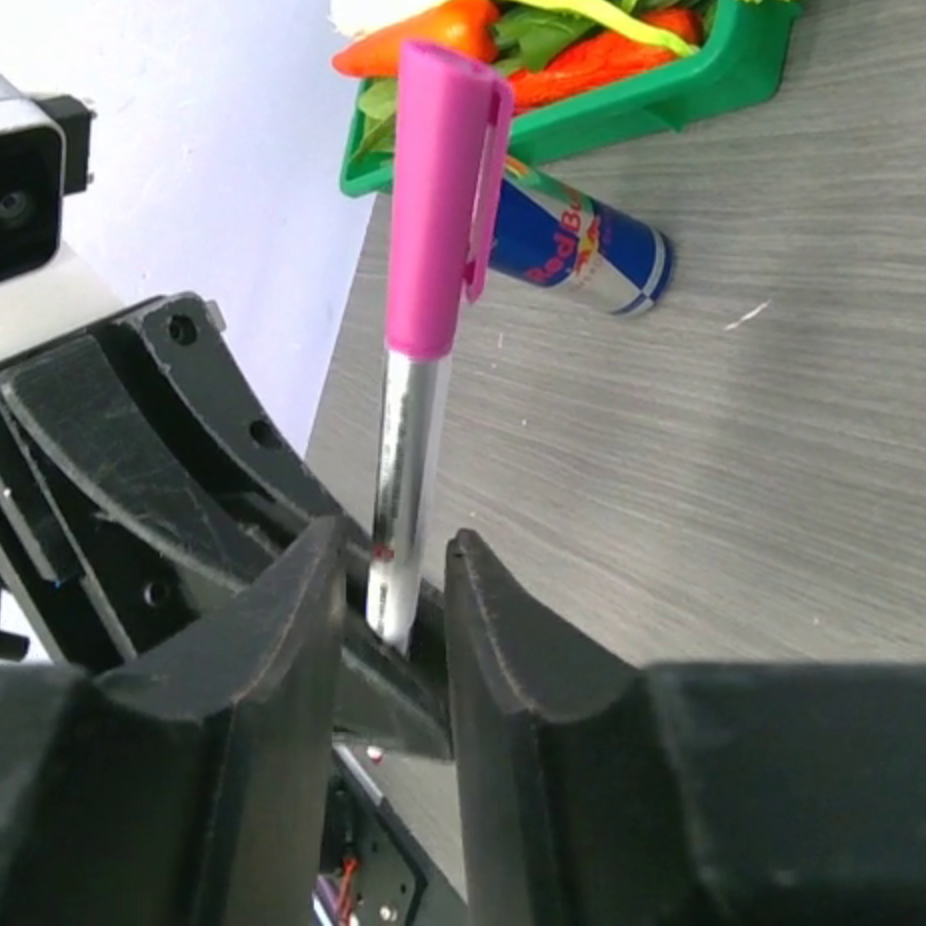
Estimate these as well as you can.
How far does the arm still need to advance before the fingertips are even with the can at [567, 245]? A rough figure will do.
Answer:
0.24m
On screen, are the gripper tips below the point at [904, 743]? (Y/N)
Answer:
N
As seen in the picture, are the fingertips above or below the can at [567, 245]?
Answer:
Below
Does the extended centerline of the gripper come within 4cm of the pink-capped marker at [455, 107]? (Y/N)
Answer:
N
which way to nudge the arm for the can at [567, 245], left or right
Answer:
Right
